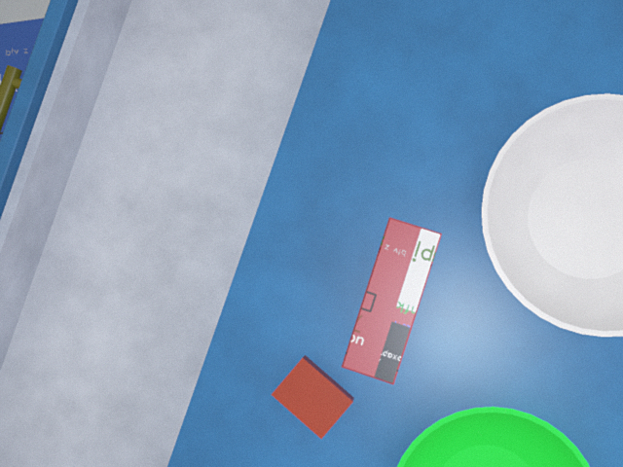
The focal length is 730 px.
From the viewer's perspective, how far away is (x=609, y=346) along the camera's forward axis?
0.435m

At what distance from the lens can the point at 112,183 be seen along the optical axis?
0.567 meters

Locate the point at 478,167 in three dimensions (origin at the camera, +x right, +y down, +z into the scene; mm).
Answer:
(102, -40, 448)

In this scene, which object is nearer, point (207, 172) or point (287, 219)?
point (287, 219)

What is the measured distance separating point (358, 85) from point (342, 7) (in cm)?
5.1

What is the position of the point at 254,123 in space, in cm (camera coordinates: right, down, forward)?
(-4.3, -8.4, 55.8)

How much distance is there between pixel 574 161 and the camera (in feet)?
1.438

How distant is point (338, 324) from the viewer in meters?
0.451

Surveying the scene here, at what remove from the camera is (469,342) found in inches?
17.43

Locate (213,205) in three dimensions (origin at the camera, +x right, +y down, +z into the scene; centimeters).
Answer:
(-7.4, -2.1, 55.8)

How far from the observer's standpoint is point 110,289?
56.2 centimetres

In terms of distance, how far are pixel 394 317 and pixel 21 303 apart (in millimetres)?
328

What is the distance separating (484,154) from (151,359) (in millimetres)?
290

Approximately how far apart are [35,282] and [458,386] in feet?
1.092

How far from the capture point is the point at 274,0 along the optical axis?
0.562 metres

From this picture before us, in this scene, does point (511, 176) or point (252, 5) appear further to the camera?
point (252, 5)

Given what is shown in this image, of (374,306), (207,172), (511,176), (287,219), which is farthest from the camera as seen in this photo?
(207,172)

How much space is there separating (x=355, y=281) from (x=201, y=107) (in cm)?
20.2

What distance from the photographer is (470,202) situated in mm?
447

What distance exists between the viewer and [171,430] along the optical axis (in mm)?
552

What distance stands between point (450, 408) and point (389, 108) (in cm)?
18.7

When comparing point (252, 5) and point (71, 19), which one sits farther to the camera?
point (252, 5)

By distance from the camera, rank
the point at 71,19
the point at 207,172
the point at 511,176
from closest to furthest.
the point at 511,176, the point at 71,19, the point at 207,172
